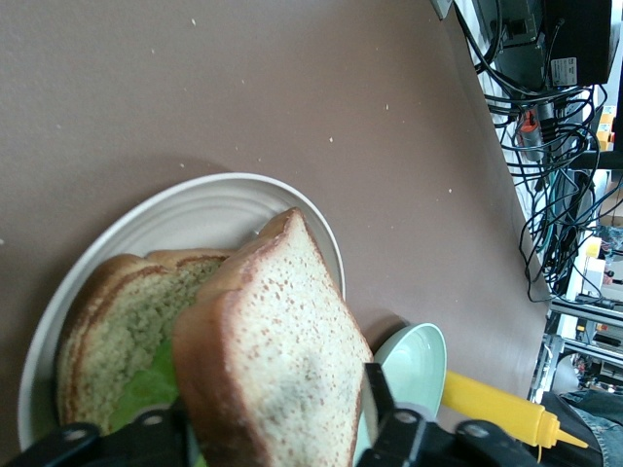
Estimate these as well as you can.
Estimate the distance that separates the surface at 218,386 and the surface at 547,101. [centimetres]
64.5 centimetres
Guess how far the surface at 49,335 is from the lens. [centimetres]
14.9 centimetres
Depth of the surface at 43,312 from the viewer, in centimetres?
16.6 centimetres
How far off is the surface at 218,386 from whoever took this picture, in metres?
0.119 metres
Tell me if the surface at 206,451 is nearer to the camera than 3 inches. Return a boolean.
False
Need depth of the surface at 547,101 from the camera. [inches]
22.4 inches
